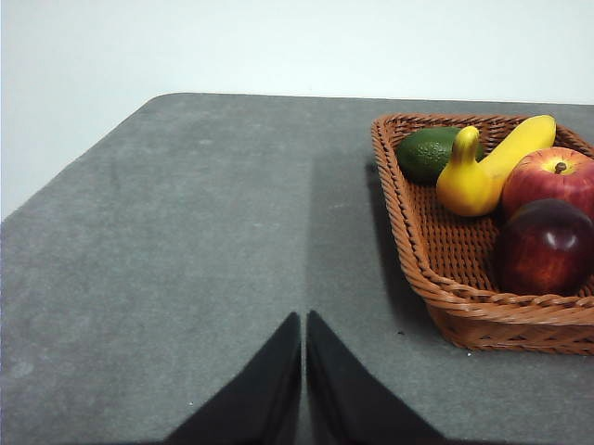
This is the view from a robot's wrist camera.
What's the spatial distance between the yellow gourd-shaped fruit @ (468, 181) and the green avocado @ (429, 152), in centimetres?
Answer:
My estimate is 9cm.
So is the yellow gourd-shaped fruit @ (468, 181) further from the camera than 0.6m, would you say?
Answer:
No.
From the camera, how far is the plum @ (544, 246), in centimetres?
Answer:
The plum @ (544, 246) sits about 25cm away.
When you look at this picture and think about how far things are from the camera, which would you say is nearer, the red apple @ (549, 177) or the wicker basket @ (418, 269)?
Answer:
It looks like the wicker basket is nearer.
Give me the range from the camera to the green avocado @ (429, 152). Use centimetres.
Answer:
40cm.
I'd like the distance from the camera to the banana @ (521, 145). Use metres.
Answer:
About 0.38m from the camera.
